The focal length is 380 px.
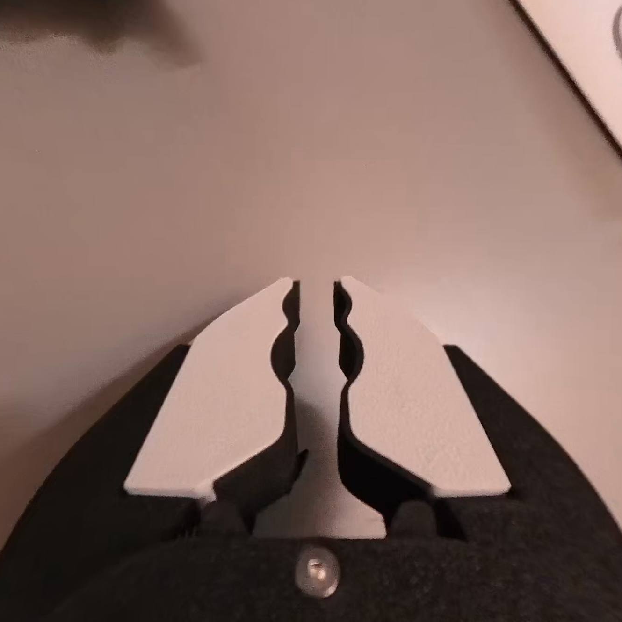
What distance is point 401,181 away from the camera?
194 millimetres

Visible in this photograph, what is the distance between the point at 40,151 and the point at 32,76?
1.49 inches

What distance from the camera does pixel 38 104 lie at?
0.562 feet

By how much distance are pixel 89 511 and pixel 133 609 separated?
0.020 m

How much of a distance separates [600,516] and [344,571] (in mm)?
42

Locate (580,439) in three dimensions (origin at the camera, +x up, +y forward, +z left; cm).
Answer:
(-6.3, 18.2, -13.2)

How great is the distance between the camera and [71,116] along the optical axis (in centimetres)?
17.3

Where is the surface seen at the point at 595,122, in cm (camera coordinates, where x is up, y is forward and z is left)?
(11.5, 22.4, -17.3)

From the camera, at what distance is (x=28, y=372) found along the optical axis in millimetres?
150

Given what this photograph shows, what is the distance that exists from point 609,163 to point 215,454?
0.889 feet

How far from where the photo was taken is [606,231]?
209mm

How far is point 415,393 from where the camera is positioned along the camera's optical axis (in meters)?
0.081

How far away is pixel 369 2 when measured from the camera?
214mm

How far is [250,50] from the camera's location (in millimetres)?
195

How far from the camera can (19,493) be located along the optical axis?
14.2 centimetres

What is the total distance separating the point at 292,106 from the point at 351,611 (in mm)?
204

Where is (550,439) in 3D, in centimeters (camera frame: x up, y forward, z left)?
(-2.4, 7.1, -4.6)
